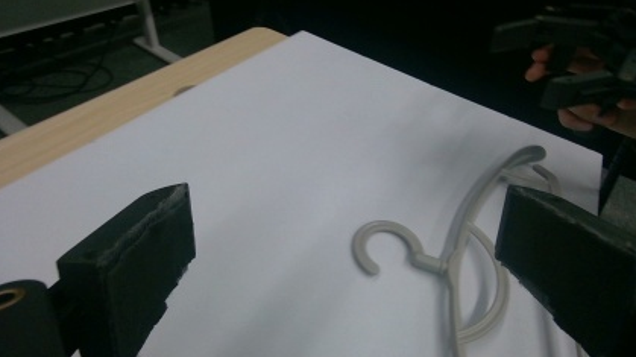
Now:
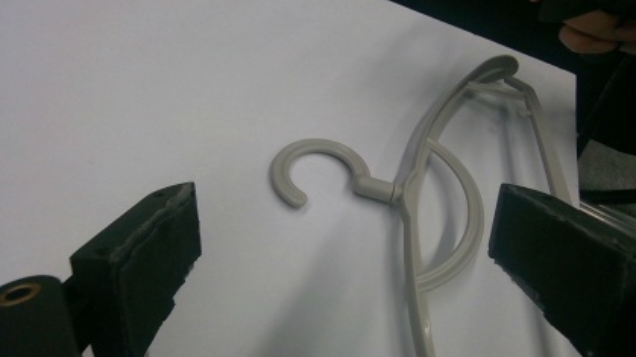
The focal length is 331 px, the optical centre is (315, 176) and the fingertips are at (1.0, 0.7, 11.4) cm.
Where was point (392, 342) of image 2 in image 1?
out of view
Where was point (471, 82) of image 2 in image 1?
[504, 169]
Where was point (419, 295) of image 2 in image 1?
[460, 346]
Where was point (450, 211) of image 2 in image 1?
[484, 284]
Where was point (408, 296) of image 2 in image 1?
[452, 346]
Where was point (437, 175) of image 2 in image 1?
[475, 253]
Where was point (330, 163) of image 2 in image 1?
[395, 241]
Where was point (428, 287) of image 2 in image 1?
[467, 340]
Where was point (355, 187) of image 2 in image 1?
[413, 261]
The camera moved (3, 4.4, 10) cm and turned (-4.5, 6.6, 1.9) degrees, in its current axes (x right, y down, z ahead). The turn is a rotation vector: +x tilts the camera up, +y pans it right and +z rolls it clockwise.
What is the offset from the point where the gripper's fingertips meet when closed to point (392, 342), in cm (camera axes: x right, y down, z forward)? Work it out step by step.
Same point in image 1: out of view, so can't triangulate
Depth: about 16.7 cm
Right of the camera = (x - centre x) * depth / focal length = (392 - 315) * 16.7 / 331 = 3.9 cm
Down from the camera = (y - centre y) * depth / focal length = (342 - 176) * 16.7 / 331 = 8.4 cm
Offset = (right, down, depth) - fingertips = (3.9, 8.4, 16.7) - (1.0, 0.7, 11.4) = (2.9, 7.7, 5.3) cm
Between the fingers? no
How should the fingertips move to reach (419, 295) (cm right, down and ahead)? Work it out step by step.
Same point in image 1: (460, 346)
Lens distortion: small
Without the rotation = (460, 346) rotated by (4.5, -6.6, -1.9) degrees = (417, 304)
Disparity in y = 304 - 295 = 9 px, too small to triangulate
Depth: about 17.4 cm
Right of the camera = (x - centre x) * depth / focal length = (419 - 315) * 17.4 / 331 = 5.5 cm
Down from the camera = (y - centre y) * depth / focal length = (295 - 176) * 17.4 / 331 = 6.3 cm
Offset = (right, down, depth) - fingertips = (5.5, 6.3, 17.4) - (1.0, 0.7, 11.4) = (4.5, 5.6, 6.0) cm
Between the fingers? no
